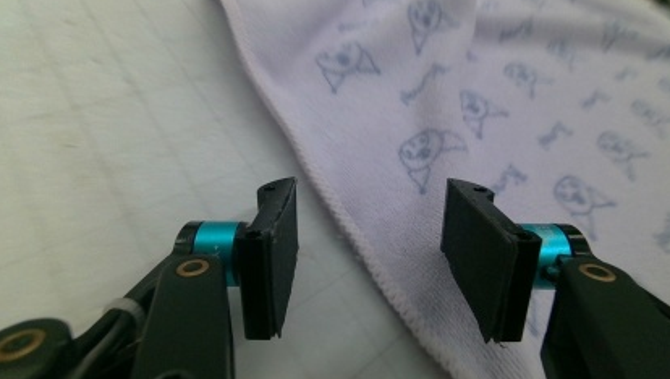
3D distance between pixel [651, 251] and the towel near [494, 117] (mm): 77
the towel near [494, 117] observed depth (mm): 159
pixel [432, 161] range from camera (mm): 123
